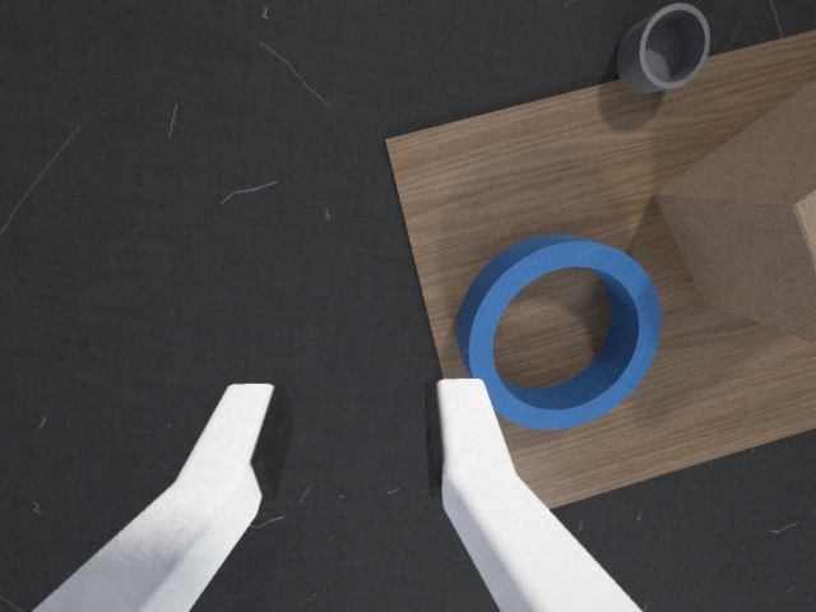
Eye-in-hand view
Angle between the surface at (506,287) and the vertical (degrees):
90
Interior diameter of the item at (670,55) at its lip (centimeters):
2.8
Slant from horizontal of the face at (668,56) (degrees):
0
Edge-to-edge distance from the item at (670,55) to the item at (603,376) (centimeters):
7.1
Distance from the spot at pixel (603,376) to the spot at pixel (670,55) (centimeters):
15.8
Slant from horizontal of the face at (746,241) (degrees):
90
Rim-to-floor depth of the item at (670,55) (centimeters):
1.4
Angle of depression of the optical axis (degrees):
71
